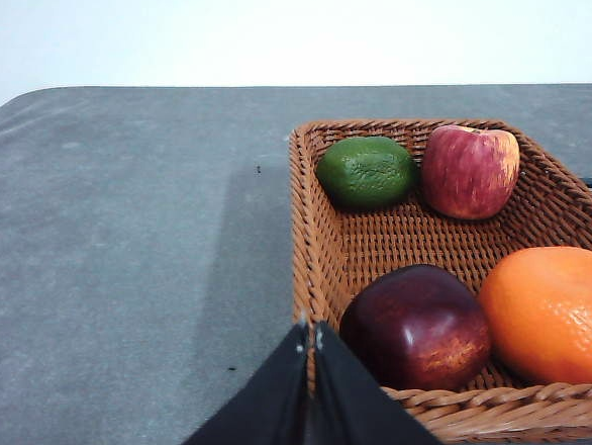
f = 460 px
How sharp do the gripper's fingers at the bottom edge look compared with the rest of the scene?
Blurrier, out of focus
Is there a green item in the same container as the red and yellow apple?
Yes, a green item sits beside the apple.
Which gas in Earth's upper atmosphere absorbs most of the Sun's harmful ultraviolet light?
Ozone
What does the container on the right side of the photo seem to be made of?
Woven wicker or rattan
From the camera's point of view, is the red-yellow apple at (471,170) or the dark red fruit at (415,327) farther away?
the red-yellow apple
